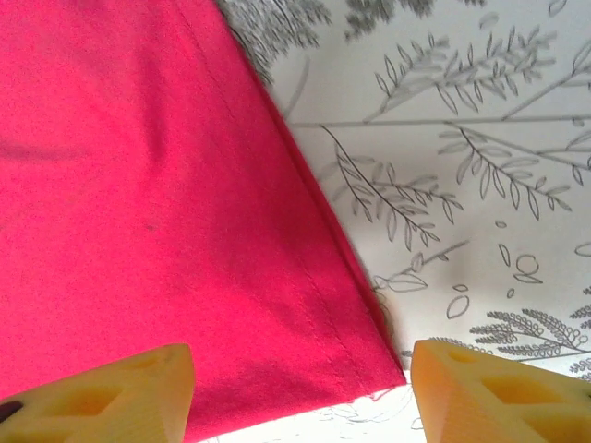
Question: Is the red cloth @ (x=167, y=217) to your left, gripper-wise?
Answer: Yes.

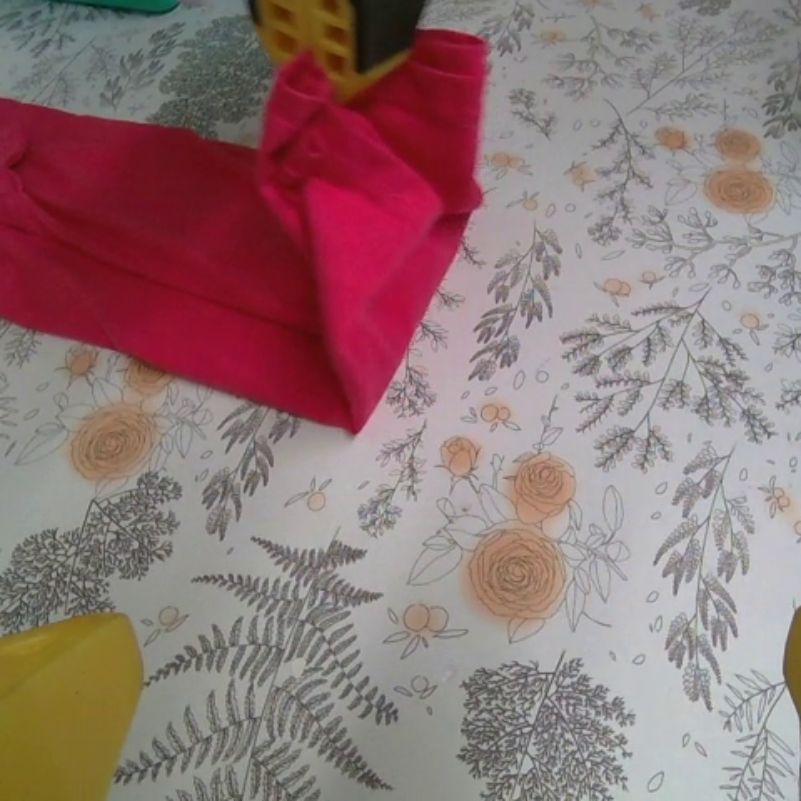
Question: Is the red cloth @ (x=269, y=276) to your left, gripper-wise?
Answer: Yes.

